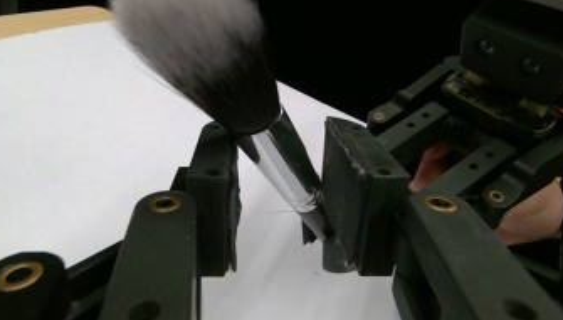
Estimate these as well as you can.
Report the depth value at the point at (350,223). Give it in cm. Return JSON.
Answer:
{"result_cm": 9.0}
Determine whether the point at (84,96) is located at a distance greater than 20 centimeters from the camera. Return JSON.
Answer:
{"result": true}
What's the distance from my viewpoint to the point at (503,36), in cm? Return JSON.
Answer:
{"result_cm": 15.6}
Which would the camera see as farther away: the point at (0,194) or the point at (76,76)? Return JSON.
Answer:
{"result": "point at (76,76)"}
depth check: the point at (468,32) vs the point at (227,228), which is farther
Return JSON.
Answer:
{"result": "point at (468,32)"}
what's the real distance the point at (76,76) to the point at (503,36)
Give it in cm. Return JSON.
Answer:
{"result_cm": 35.5}
